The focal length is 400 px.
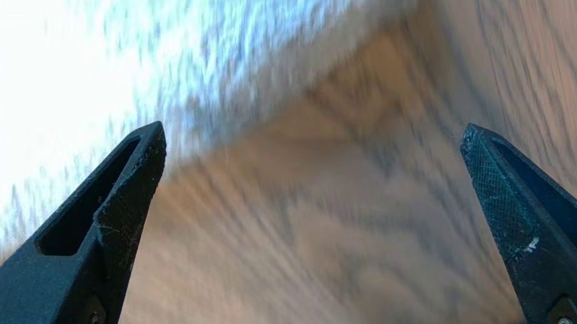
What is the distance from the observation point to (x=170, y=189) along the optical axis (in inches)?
7.89

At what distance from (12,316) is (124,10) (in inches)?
4.19

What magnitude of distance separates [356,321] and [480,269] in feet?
0.32

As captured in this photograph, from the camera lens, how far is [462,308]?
0.32 metres

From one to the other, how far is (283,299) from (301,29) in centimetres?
18.9

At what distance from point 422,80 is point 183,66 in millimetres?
104

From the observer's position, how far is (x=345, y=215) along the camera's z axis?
22.9 centimetres

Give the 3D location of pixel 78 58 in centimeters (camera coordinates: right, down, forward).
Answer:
(-7.5, -3.7, 14.5)

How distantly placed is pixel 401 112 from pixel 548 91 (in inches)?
2.87

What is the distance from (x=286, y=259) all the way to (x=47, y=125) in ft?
0.49

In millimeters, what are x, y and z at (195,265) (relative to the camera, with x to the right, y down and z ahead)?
(-53, 61, 239)

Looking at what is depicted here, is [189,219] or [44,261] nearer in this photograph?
[44,261]

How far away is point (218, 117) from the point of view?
0.555 ft

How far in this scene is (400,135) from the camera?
0.20 meters

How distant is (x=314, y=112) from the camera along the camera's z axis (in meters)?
0.18

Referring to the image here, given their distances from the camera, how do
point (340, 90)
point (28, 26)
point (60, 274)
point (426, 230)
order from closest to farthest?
point (60, 274)
point (28, 26)
point (340, 90)
point (426, 230)

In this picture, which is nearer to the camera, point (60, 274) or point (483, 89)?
point (60, 274)

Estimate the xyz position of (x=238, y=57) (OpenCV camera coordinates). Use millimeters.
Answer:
(-18, -40, 152)

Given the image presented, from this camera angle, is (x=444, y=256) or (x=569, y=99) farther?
(x=444, y=256)

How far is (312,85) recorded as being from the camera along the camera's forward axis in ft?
0.57

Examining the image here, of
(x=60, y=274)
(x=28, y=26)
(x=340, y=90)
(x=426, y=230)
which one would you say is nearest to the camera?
(x=60, y=274)

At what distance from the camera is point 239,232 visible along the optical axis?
0.744 ft

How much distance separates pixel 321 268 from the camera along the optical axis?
0.845ft
